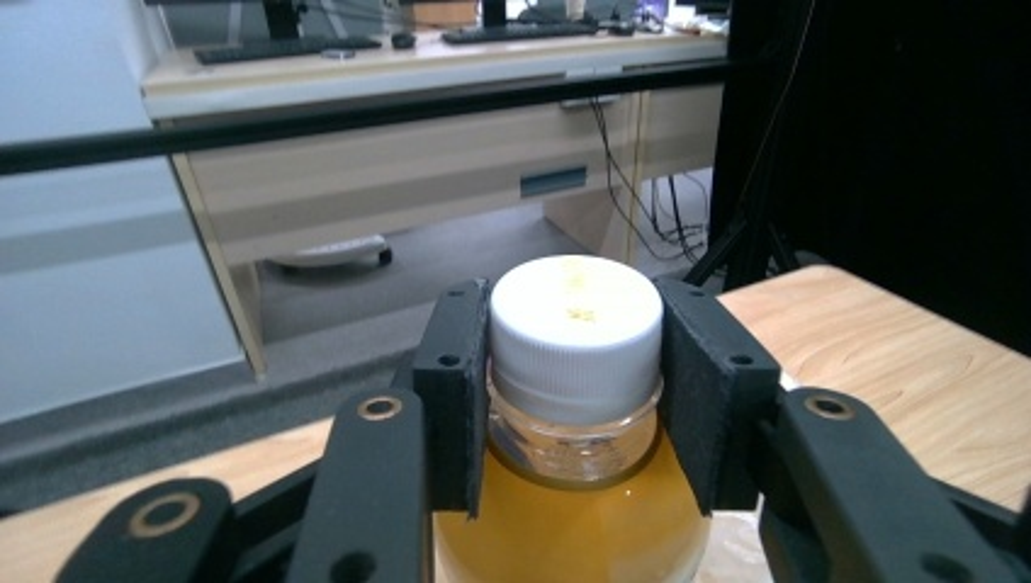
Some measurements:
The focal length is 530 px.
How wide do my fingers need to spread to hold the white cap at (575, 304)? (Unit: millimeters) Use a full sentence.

The white cap at (575, 304) is approximately 27 millimeters in width.

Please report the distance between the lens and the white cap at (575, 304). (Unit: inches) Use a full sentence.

The distance between the lens and the white cap at (575, 304) is 3.4 inches.

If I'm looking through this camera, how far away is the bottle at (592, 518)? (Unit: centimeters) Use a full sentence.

The camera is separated from the bottle at (592, 518) by 7.9 centimeters.

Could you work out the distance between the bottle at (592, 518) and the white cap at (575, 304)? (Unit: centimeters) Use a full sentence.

The estimated distance from the white cap at (575, 304) to the bottle at (592, 518) is 3.3 centimeters.

